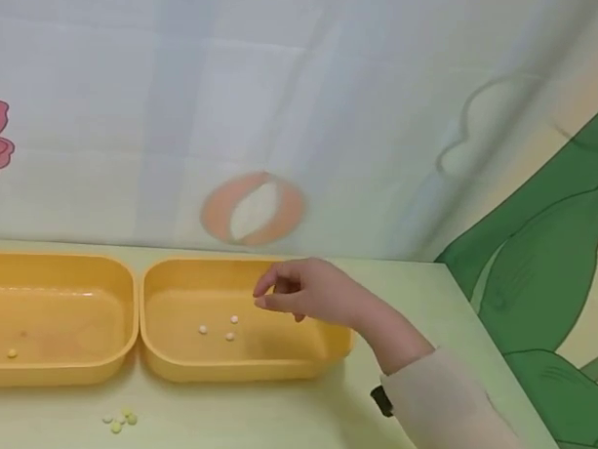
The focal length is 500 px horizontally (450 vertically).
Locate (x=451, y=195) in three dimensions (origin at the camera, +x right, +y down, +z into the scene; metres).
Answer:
(0.204, -0.044, 0.733)

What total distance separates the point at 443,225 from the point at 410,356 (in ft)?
1.26

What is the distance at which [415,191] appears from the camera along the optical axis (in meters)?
0.72

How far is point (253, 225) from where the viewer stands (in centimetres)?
71.0

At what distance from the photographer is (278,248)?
75.3cm

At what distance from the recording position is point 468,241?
0.79 metres

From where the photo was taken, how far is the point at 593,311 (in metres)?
0.60

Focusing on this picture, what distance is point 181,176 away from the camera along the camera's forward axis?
0.62 metres

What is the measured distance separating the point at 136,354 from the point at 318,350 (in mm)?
214

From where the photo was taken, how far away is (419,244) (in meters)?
0.81

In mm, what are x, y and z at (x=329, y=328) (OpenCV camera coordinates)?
(35, 142, 642)

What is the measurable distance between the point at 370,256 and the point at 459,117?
26.9 cm

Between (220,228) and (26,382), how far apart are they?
0.33m

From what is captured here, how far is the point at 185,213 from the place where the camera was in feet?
2.18

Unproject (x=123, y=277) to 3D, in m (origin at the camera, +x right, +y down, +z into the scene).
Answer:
(-0.215, 0.074, 0.595)

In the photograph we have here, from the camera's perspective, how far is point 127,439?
0.48 metres
